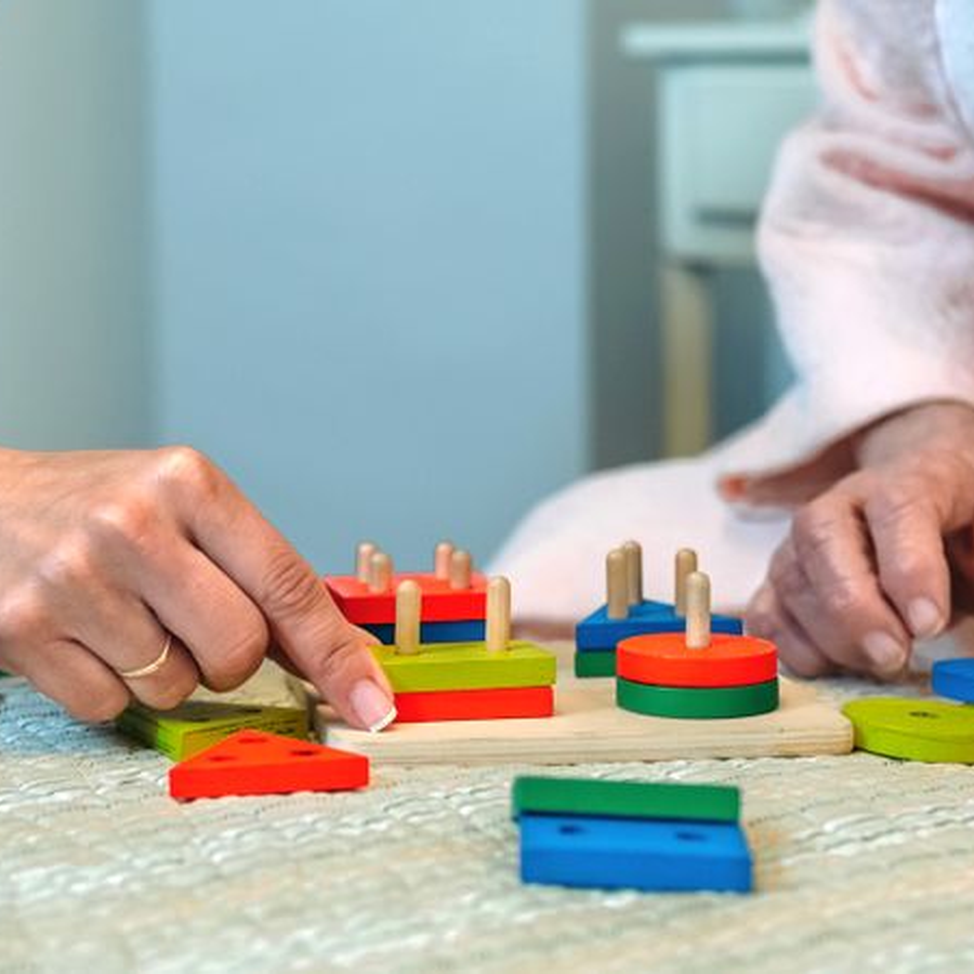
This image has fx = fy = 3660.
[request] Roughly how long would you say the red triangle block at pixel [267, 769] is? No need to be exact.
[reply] 6 centimeters
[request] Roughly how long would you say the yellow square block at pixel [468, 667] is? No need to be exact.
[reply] 5 centimeters
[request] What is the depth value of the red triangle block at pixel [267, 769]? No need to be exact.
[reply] 107 centimeters
